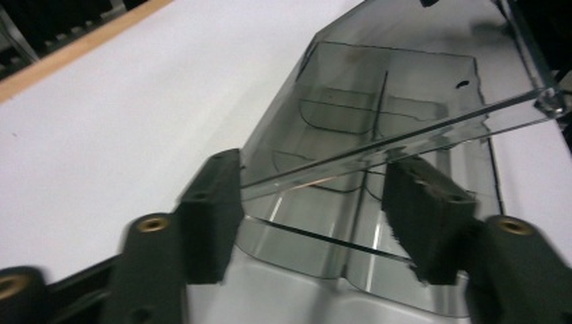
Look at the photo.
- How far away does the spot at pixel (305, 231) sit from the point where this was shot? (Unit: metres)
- Looks like 0.175 m.
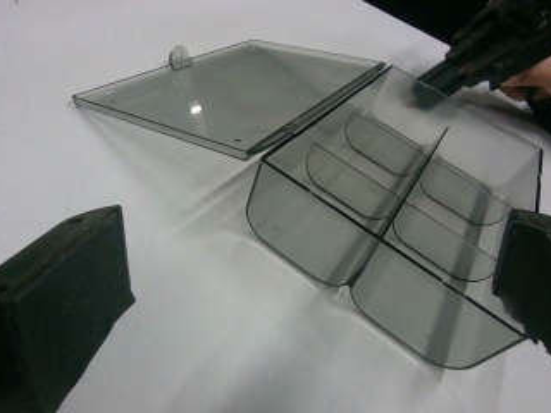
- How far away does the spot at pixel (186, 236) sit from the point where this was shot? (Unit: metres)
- Looks like 0.177 m.
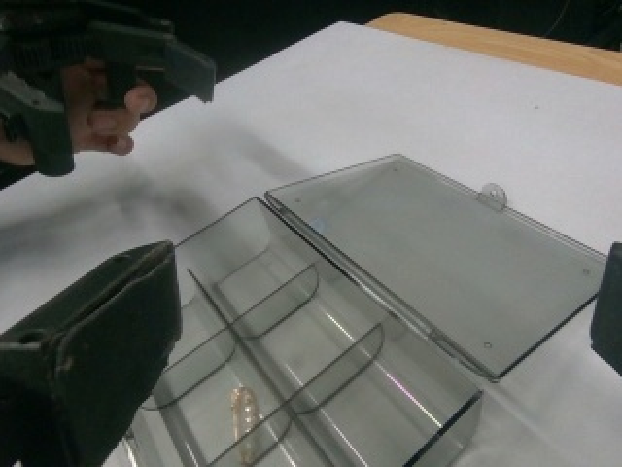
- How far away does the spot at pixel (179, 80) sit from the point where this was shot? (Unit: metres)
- Looks like 0.271 m.
